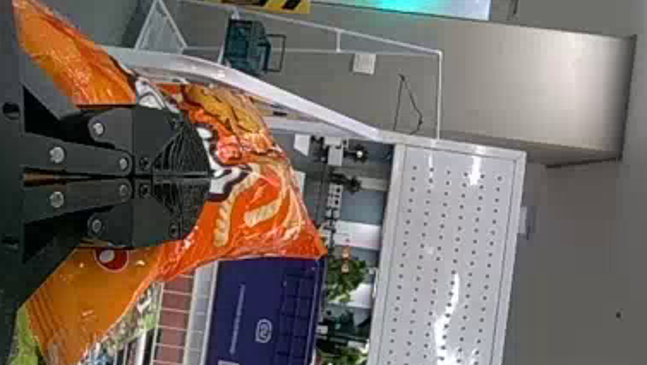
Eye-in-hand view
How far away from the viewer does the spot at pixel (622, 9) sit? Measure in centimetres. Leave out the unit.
225.0
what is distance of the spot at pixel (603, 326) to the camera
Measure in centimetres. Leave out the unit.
202.1
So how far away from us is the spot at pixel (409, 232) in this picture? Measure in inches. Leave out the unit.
21.4
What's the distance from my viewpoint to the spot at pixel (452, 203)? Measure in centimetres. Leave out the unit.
54.1
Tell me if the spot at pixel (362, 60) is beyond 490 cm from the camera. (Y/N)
N
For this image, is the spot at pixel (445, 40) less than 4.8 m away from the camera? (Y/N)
Y
